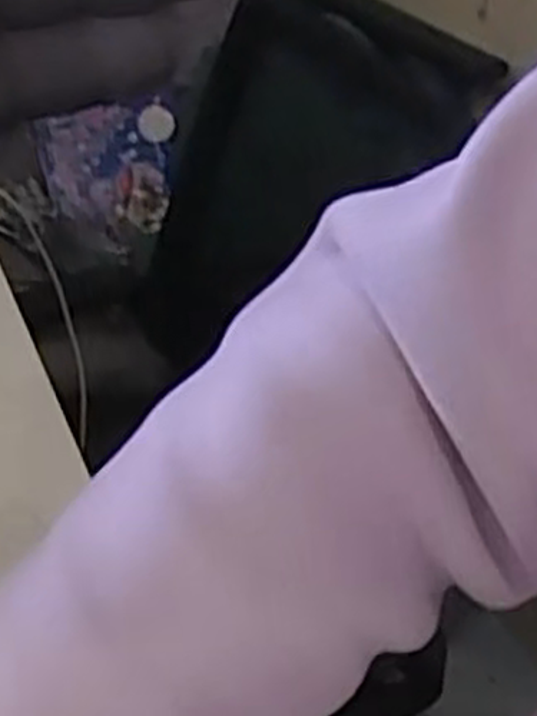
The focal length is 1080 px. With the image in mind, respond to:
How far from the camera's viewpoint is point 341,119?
1.16 meters

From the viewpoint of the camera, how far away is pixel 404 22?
4.237ft

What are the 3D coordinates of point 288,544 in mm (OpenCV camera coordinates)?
(5, 44, 250)

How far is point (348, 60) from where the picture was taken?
3.762ft

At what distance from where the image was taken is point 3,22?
1.29 metres

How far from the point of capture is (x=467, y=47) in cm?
124.3

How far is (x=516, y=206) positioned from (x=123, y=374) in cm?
91.8

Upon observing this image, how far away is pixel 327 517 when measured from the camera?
0.25m

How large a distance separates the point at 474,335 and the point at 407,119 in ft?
3.20

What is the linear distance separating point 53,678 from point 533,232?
14.8 cm

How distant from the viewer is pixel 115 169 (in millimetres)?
1393

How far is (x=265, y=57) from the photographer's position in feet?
3.58

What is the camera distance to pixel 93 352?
1125 mm

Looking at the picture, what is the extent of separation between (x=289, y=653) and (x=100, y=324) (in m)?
0.89

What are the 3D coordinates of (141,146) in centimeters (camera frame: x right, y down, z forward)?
(-16.7, -26.5, 143.5)

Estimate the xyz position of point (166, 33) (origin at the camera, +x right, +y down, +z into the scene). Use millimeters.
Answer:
(-127, -385, 1380)
